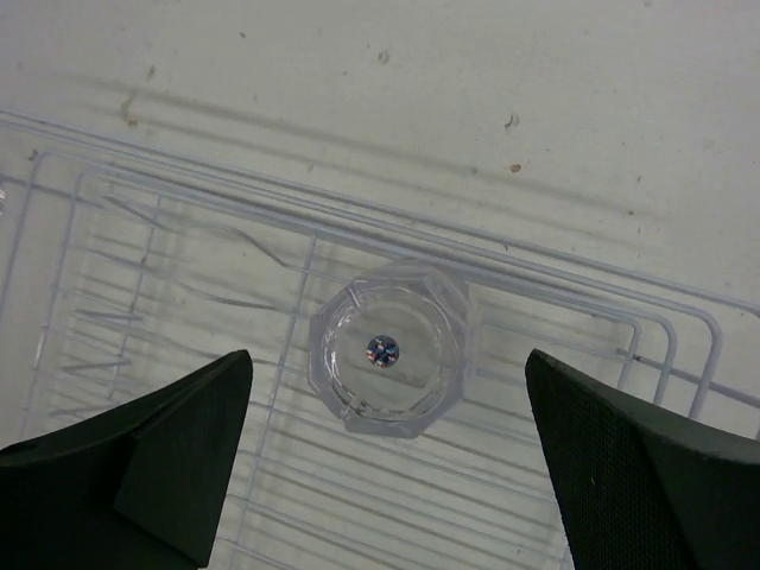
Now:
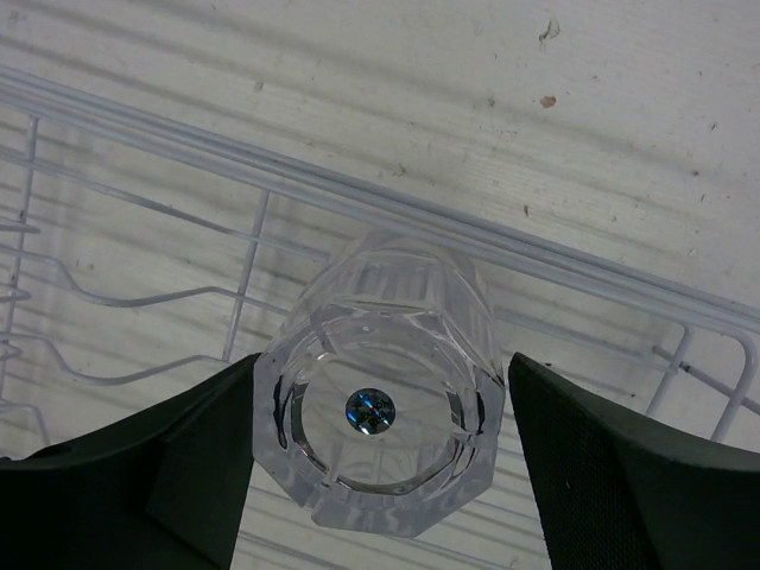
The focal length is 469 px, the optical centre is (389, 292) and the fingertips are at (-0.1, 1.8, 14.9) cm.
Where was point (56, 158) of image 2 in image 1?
[168, 223]
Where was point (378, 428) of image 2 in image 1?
[388, 364]
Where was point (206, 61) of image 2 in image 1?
[274, 154]
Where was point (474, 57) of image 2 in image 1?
[460, 141]
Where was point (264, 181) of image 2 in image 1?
[312, 225]
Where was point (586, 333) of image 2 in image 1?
[561, 338]
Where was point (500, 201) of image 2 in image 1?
[486, 239]
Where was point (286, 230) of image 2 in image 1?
[328, 268]
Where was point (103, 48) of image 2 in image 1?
[206, 148]
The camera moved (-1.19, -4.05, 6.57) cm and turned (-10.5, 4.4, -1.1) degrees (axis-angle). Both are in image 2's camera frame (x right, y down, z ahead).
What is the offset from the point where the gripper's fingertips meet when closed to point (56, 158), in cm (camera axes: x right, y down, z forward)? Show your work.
In image 1: (168, 223)
Lens distortion: small
Corrected for the turn = (168, 223) rotated by (10.5, -4.4, 1.1) degrees = (113, 122)
Parallax in x = 113 − 56 = 57 px
Pixels from centre = 113 − 389 = -276 px
Depth = (focal length × move right − pixels from centre × move ahead) / parallax = (469 × (-1.19) − (-276) × 6.57) / 57 = (-558.11 − (-1813.32)) / 57 = 1255.21 / 57 = 22.0 cm
Right of the camera ≈ -15.9 cm
Down from the camera ≈ -6.4 cm
Offset = (right, down, depth) − fingertips = (-15.9, -6.4, 22.0) − (-0.1, 1.8, 14.9) = (-15.8, -8.2, 7.1) cm
Between the fingers? no
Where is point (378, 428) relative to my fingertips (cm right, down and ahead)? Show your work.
In image 1: (388, 364)
Lens distortion: small
Corrected for the turn = (388, 364) rotated by (10.5, -4.4, 1.1) degrees = (351, 277)
Parallax in y = 277 − 428 = -151 px
Pixels from centre = 277 − 292 = -15 px
Depth = (focal length × move down − pixels from centre × move ahead) / parallax = (469 × (-4.05) − (-15) × 6.57) / (-151) = (-1899.45 − (-98.55)) / (-151) = -1800.9 / (-151) = 11.9 cm
Right of the camera = (x − centre x) × depth / focal length = (378 − 389) × 11.9 / 469 = -0.3 cm
Down from the camera = (y − centre y) × depth / focal length = (428 − 292) × 11.9 / 469 = 3.5 cm
Offset = (right, down, depth) − fingertips = (-0.3, 3.5, 11.9) − (-0.1, 1.8, 14.9) = (-0.2, 1.7, -3.0) cm
Between the fingers? maybe
